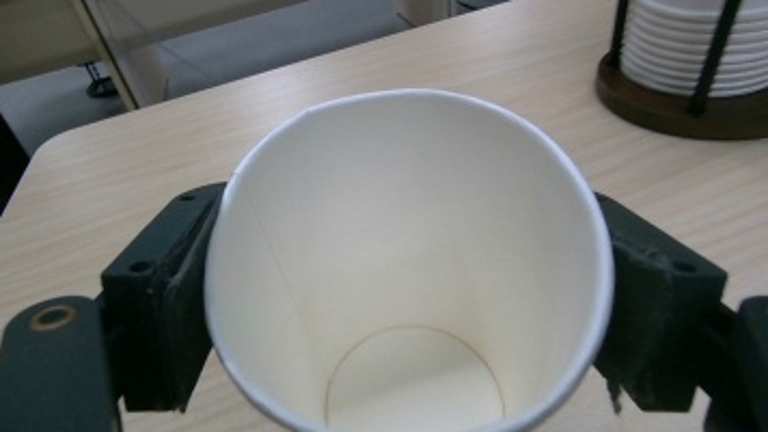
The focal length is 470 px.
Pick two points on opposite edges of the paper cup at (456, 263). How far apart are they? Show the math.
Real size ≈ 6.2 cm
Opposite edges: (208, 263), (609, 263)
Apparent size = 609 − 208 = 401 px
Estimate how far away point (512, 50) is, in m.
0.35
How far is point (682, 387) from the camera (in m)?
0.07
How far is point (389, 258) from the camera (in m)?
0.12
